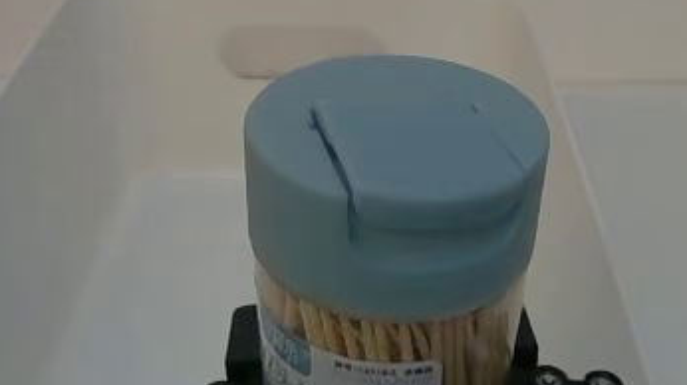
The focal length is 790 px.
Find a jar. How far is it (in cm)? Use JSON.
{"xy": [392, 165], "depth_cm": 10.2}
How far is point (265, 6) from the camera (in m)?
0.355
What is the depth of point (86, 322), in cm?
32.1
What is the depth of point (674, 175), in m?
0.406
